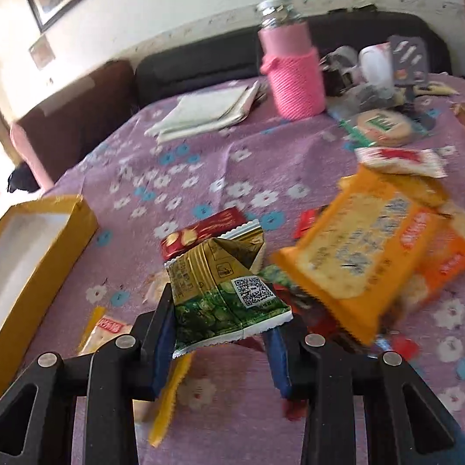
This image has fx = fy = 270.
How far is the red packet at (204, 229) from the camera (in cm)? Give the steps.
True span ≈ 8.6 cm
Edge pixels: (161, 250), (241, 212)
Apparent span = √((241 − 161)² + (250 − 212)²) = 89 px
Depth = focal length × true span / apparent span = 270 × 8.6 / 89 = 26.1 cm
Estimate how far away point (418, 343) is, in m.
0.124
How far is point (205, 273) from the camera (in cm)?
10.6
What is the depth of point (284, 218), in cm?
24.2
